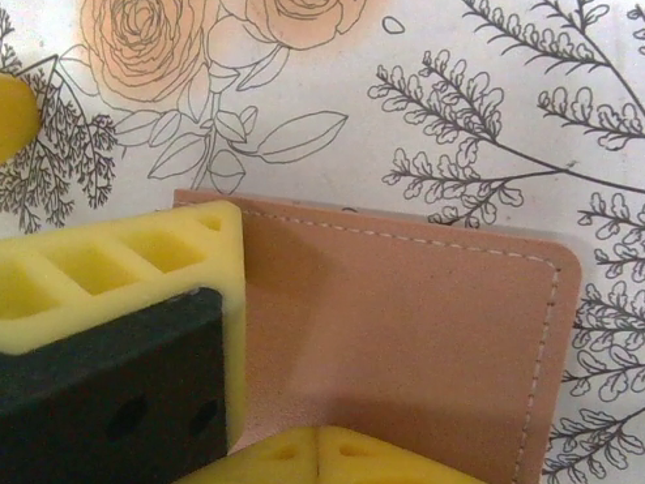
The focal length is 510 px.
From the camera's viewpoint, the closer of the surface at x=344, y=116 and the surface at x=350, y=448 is the surface at x=350, y=448.
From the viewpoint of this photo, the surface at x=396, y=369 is 9.3 cm away.
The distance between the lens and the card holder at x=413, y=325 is 9.1 cm.
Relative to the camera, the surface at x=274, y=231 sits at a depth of 10.0 cm.
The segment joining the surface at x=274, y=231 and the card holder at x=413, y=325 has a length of 3.2 cm.
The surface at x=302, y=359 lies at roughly 10.0 cm from the camera.
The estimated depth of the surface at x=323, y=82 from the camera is 10.2 cm.
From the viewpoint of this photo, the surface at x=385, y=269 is 9.2 cm away.
